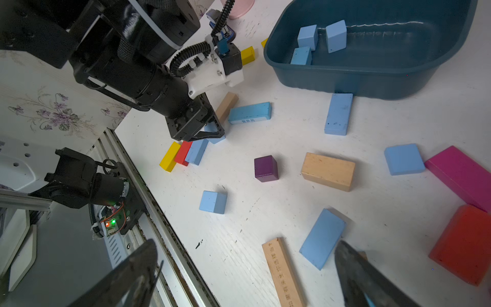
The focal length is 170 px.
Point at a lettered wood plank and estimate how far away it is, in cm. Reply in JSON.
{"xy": [282, 273], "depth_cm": 21.3}
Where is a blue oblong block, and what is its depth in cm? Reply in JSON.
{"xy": [323, 237], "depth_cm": 20.8}
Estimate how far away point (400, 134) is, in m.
0.226
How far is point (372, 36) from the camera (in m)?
0.295
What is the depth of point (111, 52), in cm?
17.7
